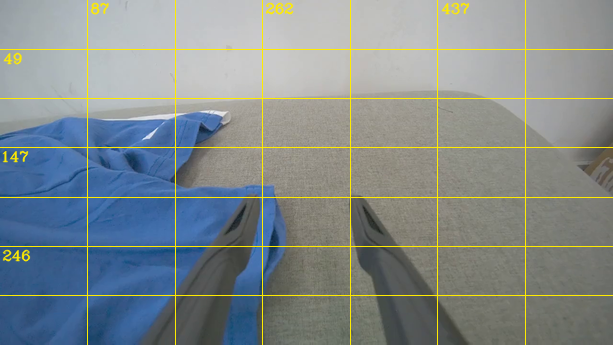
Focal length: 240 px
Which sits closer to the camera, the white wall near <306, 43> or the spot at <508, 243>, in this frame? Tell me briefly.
the spot at <508, 243>
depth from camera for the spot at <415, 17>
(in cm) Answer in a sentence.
It's about 38.6 cm away.
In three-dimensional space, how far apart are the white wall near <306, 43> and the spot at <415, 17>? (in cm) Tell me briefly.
Looks like 18.8 cm.
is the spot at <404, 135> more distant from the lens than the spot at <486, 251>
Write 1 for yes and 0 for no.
1
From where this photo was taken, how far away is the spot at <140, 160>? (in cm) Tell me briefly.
Depth: 19.9 cm.
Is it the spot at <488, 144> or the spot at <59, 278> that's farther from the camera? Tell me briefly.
Probably the spot at <488, 144>.
